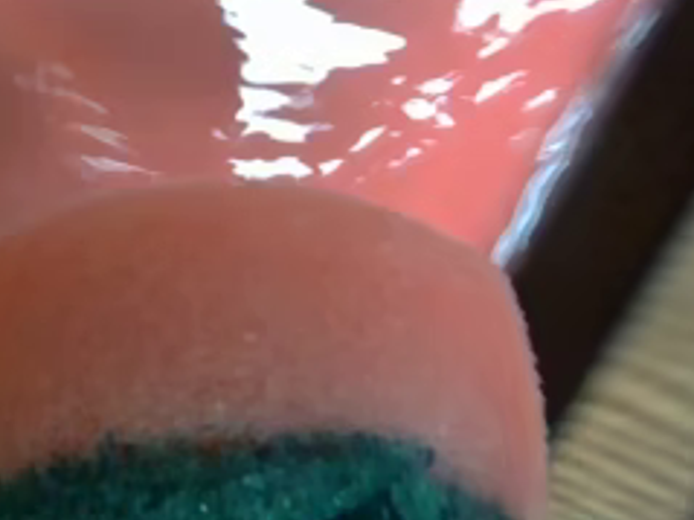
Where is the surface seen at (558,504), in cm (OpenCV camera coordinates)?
(5.1, 5.9, 24.3)

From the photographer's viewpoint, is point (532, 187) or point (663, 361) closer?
point (532, 187)

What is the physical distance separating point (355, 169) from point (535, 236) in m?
0.04

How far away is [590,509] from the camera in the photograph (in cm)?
24.6

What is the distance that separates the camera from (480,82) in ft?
0.65

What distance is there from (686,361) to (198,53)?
13.7cm

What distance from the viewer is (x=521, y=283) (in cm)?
21.7

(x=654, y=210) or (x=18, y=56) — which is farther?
(x=654, y=210)

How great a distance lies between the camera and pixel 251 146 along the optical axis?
0.19 metres

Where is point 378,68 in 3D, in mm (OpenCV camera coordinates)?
(6, -39, 193)

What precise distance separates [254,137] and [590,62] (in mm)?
72

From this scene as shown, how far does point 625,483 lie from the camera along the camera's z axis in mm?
245

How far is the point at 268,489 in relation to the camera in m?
0.05

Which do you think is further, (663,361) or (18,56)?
(663,361)

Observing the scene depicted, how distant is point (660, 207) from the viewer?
21.9 centimetres

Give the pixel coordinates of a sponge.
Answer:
(219, 376)

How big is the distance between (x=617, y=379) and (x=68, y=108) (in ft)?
0.47

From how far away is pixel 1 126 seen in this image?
7.10 inches
